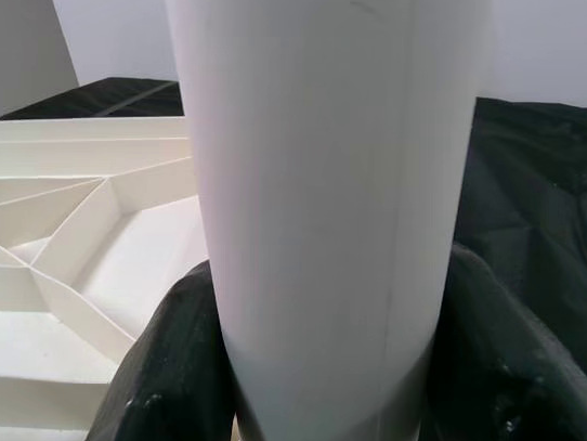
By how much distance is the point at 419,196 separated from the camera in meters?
0.06

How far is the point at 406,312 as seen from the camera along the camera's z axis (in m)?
0.06

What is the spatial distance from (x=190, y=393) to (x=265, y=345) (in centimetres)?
1.2

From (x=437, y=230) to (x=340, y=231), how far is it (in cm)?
1.4

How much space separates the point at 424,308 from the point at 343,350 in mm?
13

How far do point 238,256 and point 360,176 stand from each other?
1.9 cm

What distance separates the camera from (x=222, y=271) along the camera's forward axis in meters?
0.06

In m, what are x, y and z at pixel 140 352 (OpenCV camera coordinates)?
(-0.022, 0.019, 0.061)

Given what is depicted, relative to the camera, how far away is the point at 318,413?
0.207 feet

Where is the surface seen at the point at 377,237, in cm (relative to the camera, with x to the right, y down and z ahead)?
(1.0, 0.2, 5.4)

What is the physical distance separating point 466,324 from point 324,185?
29 mm

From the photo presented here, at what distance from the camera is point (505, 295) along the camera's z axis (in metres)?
0.07

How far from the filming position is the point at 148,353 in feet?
0.20

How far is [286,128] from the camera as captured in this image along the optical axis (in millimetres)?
52

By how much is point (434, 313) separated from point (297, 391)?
0.075 feet

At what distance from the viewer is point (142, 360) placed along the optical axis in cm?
5.9

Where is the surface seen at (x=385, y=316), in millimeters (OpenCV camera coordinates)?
(12, 13, 58)

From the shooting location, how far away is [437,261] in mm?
60
